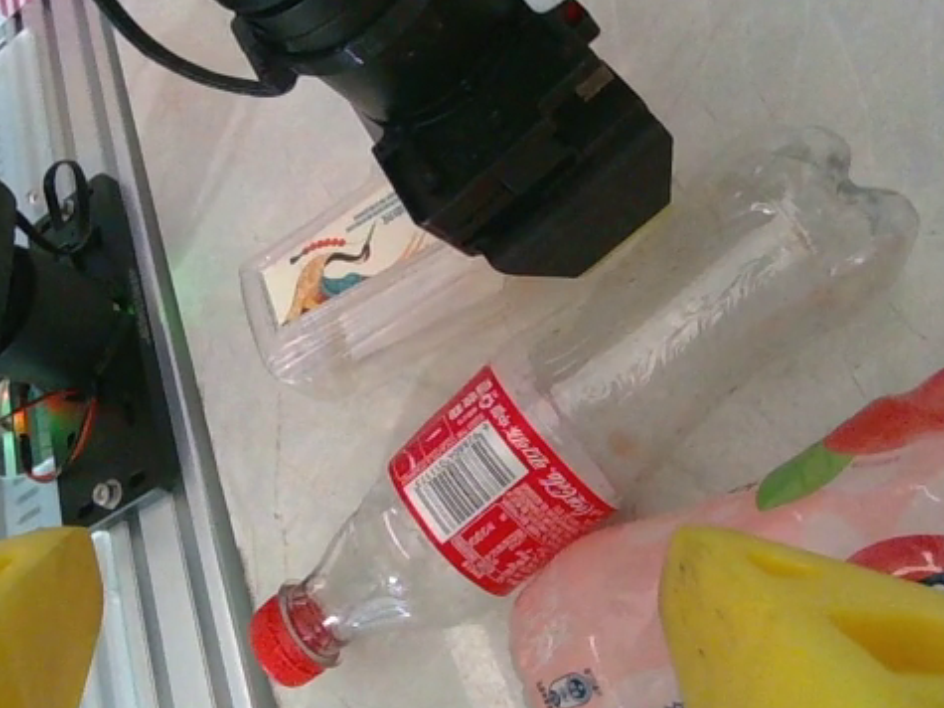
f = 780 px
1. Suppose the red label at (489,492) is centered in the frame; which way should the camera turn to center the bottle at (778,247) instead, left or right?
Right.
2. Of the red label at (489,492) and the bottle at (778,247), how many sit further right in the photo than the bottle at (778,247): none or one?
None.
